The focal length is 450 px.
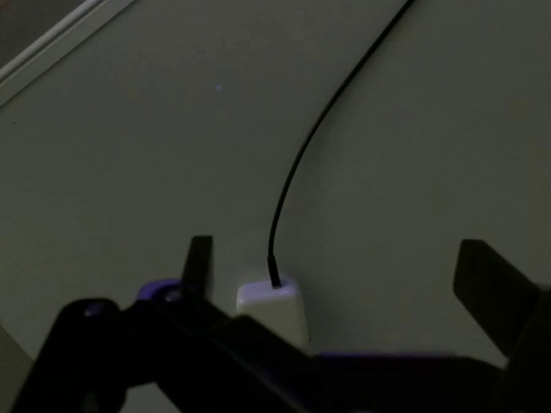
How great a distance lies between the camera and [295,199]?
31.1 centimetres

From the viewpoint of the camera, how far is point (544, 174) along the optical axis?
0.315 metres

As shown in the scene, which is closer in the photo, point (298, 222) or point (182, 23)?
point (182, 23)

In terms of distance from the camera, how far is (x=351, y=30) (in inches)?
11.28

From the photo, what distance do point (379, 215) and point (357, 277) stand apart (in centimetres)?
4.9

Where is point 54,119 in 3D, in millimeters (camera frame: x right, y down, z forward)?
(-146, -58, 291)

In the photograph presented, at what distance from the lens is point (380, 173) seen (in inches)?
12.16

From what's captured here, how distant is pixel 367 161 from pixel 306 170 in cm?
4.1

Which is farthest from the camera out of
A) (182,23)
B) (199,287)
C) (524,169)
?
(524,169)

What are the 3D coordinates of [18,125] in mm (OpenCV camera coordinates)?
(-171, -54, 291)

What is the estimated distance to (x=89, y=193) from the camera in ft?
0.997

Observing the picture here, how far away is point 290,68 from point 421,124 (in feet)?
0.312

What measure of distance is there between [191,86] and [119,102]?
49 mm

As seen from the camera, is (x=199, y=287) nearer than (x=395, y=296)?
Yes

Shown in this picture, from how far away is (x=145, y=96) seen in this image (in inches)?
11.42

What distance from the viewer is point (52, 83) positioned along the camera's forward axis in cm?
28.5

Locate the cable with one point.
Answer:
(315, 127)

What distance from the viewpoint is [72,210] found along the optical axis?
1.006ft
